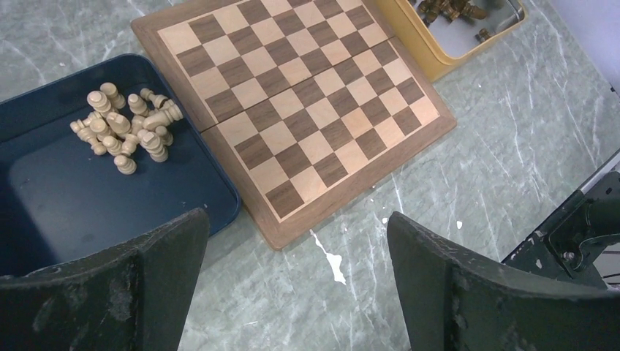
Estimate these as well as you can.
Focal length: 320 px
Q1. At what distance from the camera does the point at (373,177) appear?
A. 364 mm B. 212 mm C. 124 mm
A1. A

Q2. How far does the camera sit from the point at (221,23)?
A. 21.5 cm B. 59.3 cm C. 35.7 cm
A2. C

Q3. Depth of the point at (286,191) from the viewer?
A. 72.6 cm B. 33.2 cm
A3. B

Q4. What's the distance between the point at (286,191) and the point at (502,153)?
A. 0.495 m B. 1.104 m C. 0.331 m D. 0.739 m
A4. C

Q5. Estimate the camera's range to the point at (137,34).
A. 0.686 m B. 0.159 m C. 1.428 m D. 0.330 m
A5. D

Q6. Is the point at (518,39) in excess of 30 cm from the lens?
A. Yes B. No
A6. A

